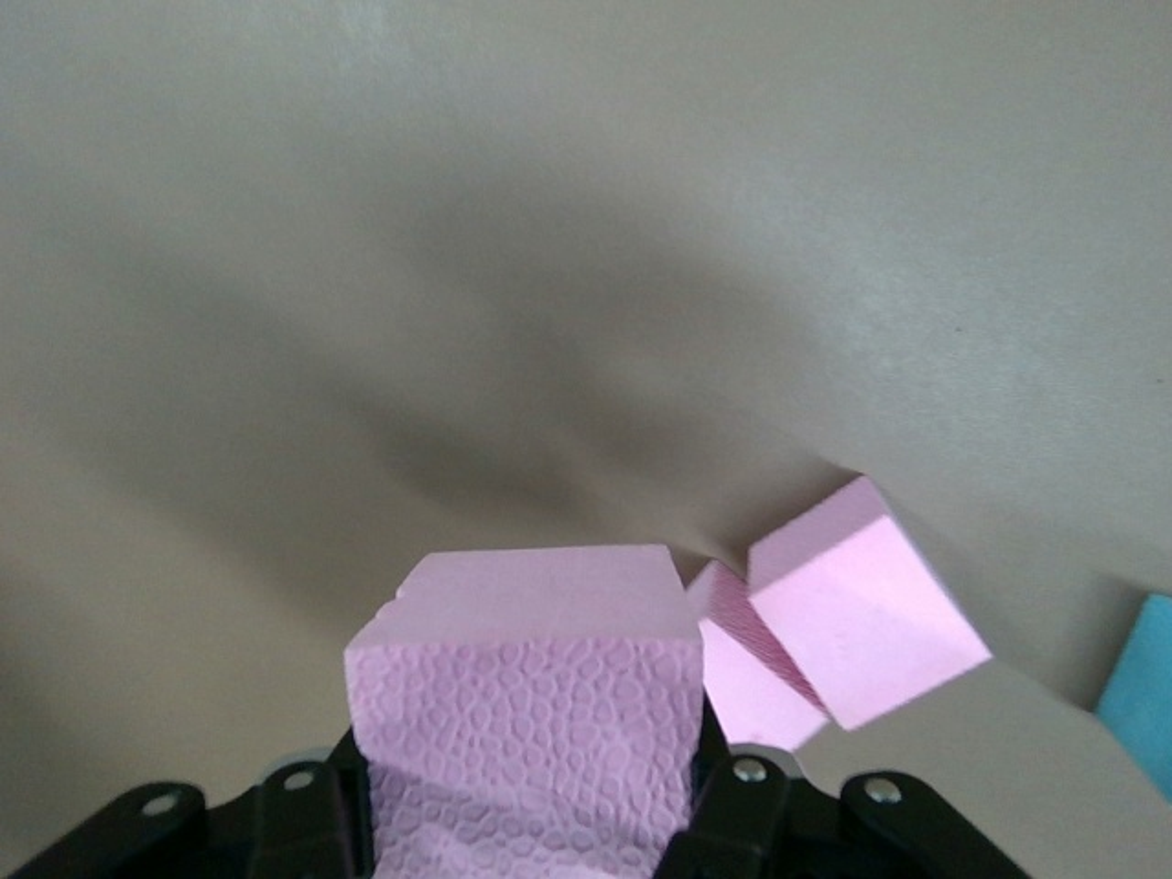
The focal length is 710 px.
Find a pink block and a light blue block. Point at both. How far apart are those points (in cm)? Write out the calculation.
Pink block: pixel (861, 612), depth ≈ 25.0 cm
Light blue block: pixel (1138, 696), depth ≈ 27.0 cm
Gap in the image plane ≈ 12.0 cm
Depth gap = 27.0 - 25.0 = 2.0 cm
Straight-line distance = √(gap in the image plane² + depth gap²) = √(12.0² + 2.0²) = 12.2 cm
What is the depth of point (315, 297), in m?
0.34
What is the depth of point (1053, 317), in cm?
26.9
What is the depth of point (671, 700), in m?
0.12
